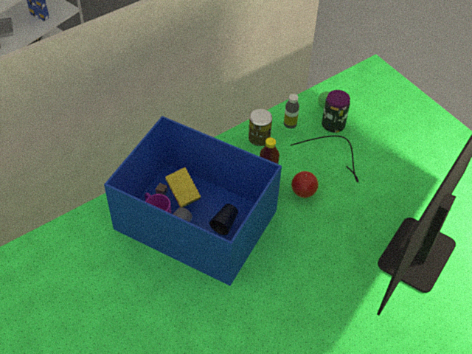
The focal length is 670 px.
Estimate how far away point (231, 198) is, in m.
2.09
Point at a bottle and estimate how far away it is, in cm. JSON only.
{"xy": [291, 111], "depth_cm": 222.1}
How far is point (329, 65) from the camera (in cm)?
363.4
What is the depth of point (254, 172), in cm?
197.2
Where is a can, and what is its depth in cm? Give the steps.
Position in the image: (259, 127)
Endpoints: (259, 145), (261, 109)
Size in the image = √((261 − 259)² + (145 − 109)²) = 36 px
Real size ≈ 12.1 cm
Distance from the camera = focal length × real size ÷ size in the image = 670 × 12.1 ÷ 36 = 225.2 cm
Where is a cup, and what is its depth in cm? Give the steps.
Position in the image: (224, 219)
Endpoints: (217, 212), (231, 225)
Size in the image = √((231 − 217)² + (225 − 212)²) = 19 px
Real size ≈ 5.7 cm
Distance from the camera = focal length × real size ÷ size in the image = 670 × 5.7 ÷ 19 = 201.0 cm
